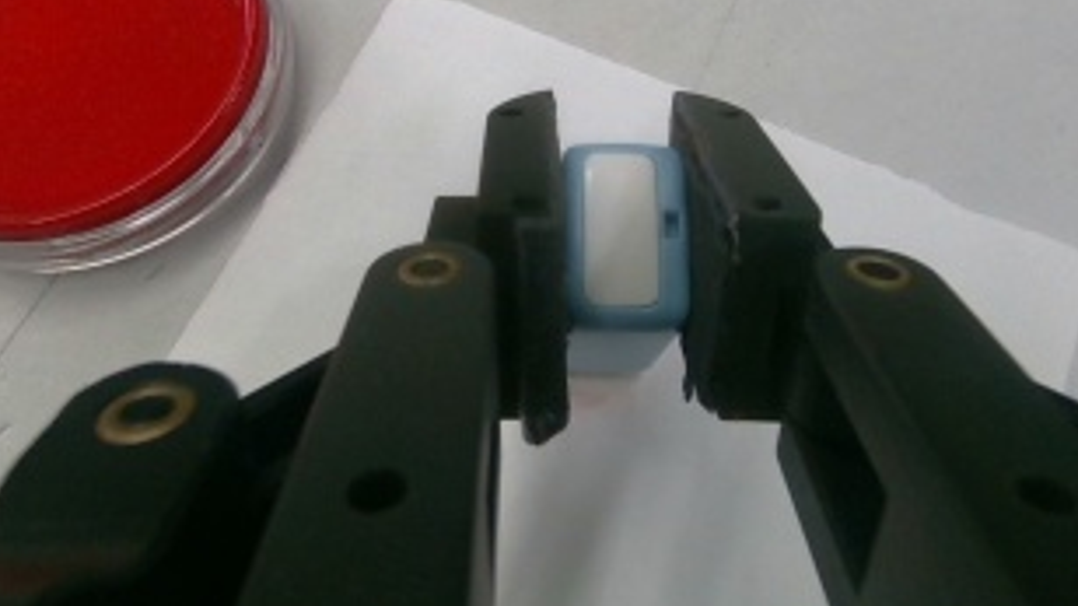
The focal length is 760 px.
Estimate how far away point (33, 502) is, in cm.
5.2
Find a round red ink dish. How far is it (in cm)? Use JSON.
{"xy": [57, 54], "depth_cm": 13.6}
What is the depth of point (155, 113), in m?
0.133
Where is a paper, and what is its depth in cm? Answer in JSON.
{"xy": [656, 558], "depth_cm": 12.6}
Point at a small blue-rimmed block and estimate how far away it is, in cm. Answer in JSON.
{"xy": [624, 176], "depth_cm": 10.3}
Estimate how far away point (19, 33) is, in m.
0.137
